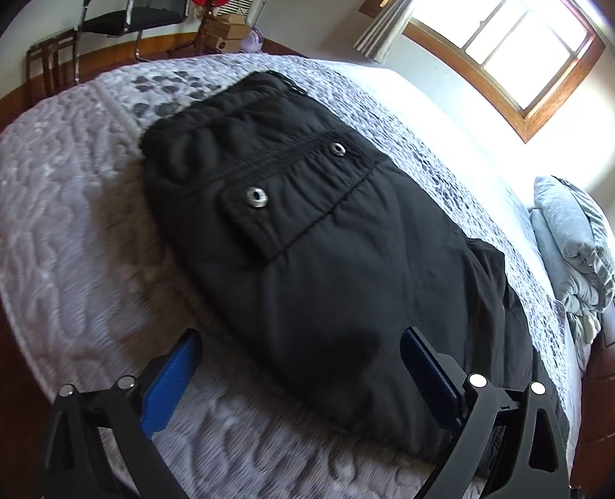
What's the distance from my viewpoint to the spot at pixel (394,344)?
Roughly 13.4 cm.
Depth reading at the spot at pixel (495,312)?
Roughly 19.0 cm.
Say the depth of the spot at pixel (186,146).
Roughly 12.8 cm.
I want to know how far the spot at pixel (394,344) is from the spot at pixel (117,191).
Roughly 21.8 cm.
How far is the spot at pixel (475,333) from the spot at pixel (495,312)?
Roughly 4.5 cm.
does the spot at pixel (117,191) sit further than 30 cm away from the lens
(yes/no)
No.
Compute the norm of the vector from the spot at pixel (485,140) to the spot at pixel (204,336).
Roughly 199.8 cm.
